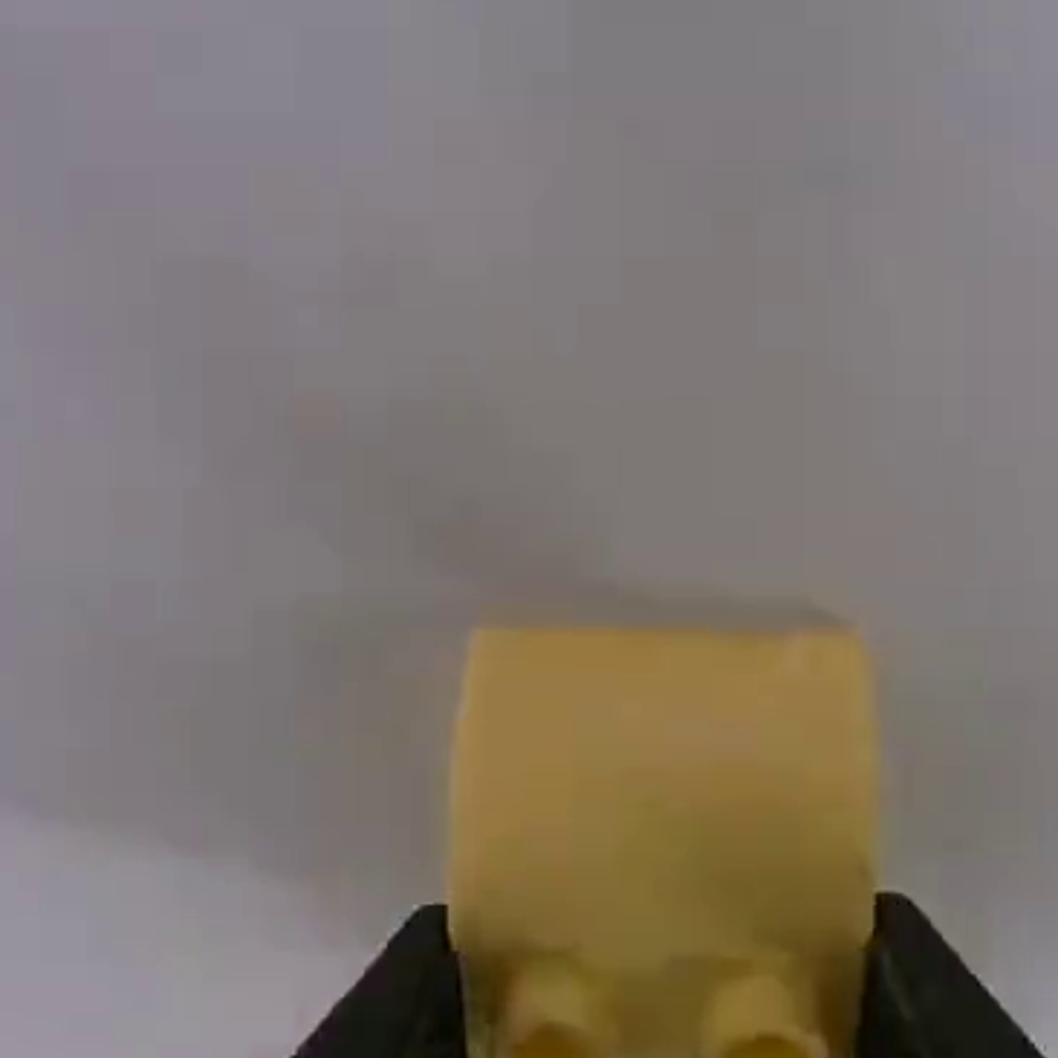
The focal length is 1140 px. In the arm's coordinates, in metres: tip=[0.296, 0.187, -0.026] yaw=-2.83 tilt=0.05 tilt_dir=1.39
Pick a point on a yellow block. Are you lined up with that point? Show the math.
Yellow block: pixel (666, 779)
Spot straight below the gripper: (676, 964)
Offset right in the picture: about -0.001 m
Offset up in the picture: about 0.021 m
Picture right, in the arm's axes = (cos(yaw), sin(yaw)) = (cos(-2.83), sin(-2.83)) = (-0.952, -0.307)
Picture up, in the arm's axes = (-sin(yaw), cos(yaw)) = (0.307, -0.952)
Move = offset right * picture right + offset up * picture up = -0.001 * (-0.952, -0.307) + 0.021 * (0.307, -0.952) = (0.007, -0.020) m
Goal = tip + move = (0.296, 0.187) + (0.007, -0.020) = (0.303, 0.167) m
Distance to move = sqrt(0.007^2 + (-0.020)^2) = 0.021 m
Lined up (within 0.02 m)? 0.021 >= 0.02, so no
